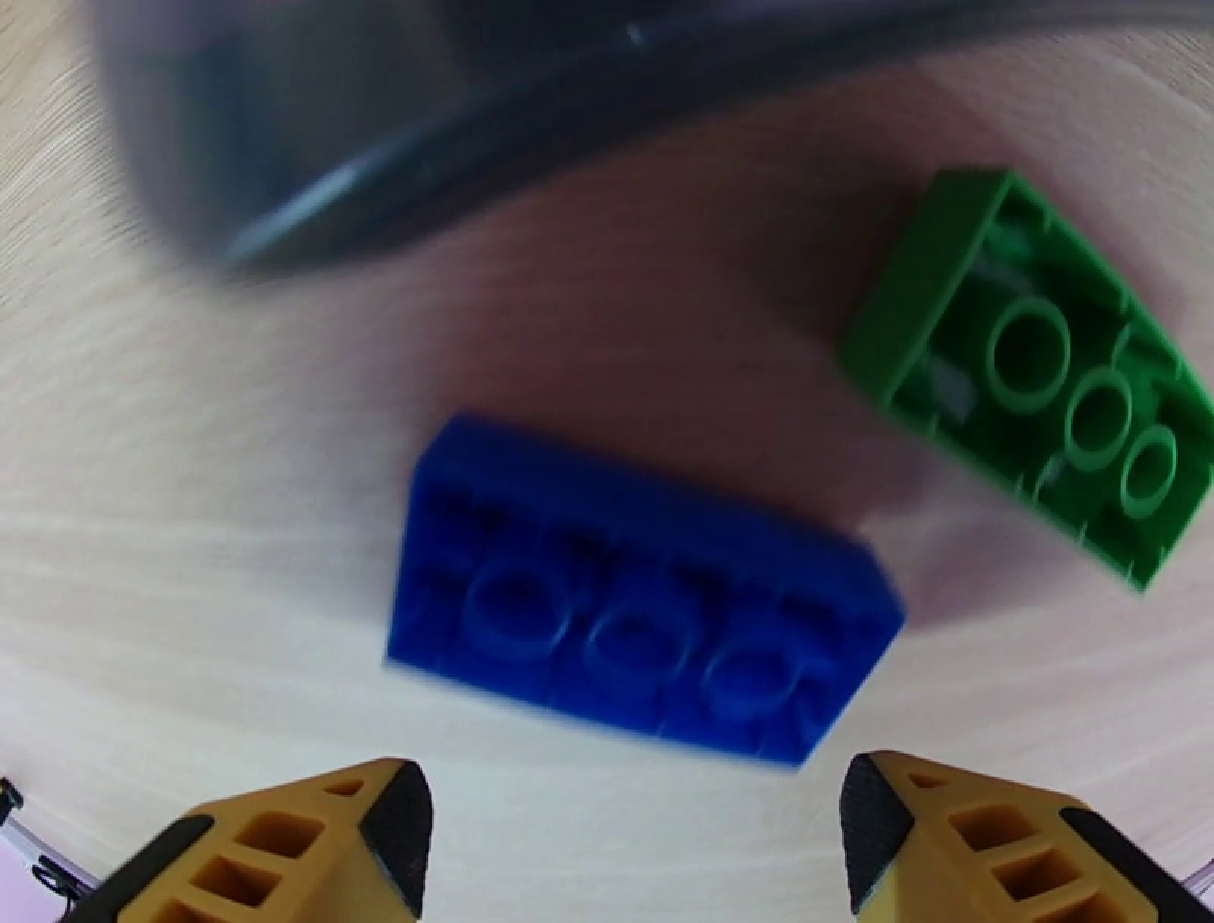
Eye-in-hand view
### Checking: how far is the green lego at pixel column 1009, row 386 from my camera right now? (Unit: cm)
~6.5 centimeters

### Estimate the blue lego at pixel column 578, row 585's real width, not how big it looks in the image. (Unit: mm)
~35 millimeters

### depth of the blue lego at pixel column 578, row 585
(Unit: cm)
~7.8 centimeters

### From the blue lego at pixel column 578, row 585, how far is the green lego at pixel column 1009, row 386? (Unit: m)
~0.058 meters

